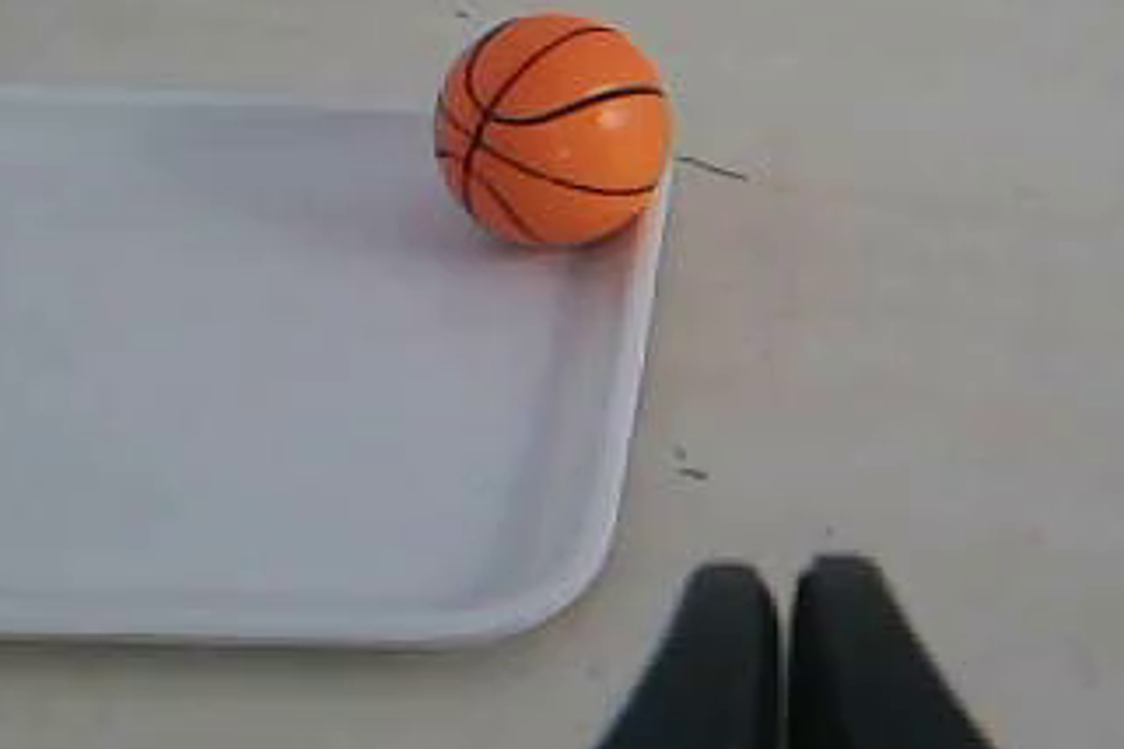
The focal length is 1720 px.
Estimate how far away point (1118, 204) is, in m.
0.47
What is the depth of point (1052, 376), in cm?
41.2
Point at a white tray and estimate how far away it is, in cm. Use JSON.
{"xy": [96, 407], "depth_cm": 40.0}
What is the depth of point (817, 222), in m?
0.46
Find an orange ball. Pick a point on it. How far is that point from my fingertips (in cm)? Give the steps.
Where the fingertips would meet: pixel (785, 686), depth ≈ 12.0 cm
Orange ball: pixel (554, 131), depth ≈ 41.4 cm
Ahead = object depth - fingertip depth = 41.4 - 12.0 = 29.4 cm
Right of the fingertips ≈ -5.7 cm
Down from the fingertips ≈ -5.5 cm
Straight-line distance = √(ahead² + right² + down²) = √(29.4² + (-5.7)² + (-5.5)²) = 30.4 cm
